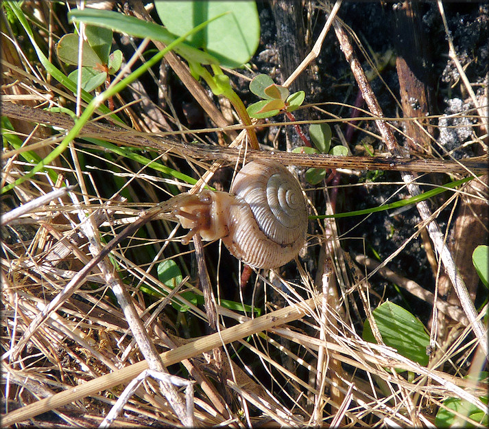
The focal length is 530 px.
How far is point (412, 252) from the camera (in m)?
0.070
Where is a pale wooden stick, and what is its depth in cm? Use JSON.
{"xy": [167, 360], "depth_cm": 5.7}
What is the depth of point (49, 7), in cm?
6.8
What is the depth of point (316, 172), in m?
0.065
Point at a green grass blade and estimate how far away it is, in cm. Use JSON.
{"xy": [398, 203], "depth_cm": 6.2}
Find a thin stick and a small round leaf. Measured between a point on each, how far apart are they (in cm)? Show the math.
Thin stick: at (237, 154), depth ~ 6.4 cm
Small round leaf: at (73, 51), depth ~ 6.0 cm
Offset in the image plane ~ 2.2 cm
Depth offset = 6.4 - 6.0 = 0.4 cm
Straight-line distance = sqrt(offset in the image plane**2 + depth offset**2) = sqrt(2.2**2 + 0.4**2) = 2.2 cm
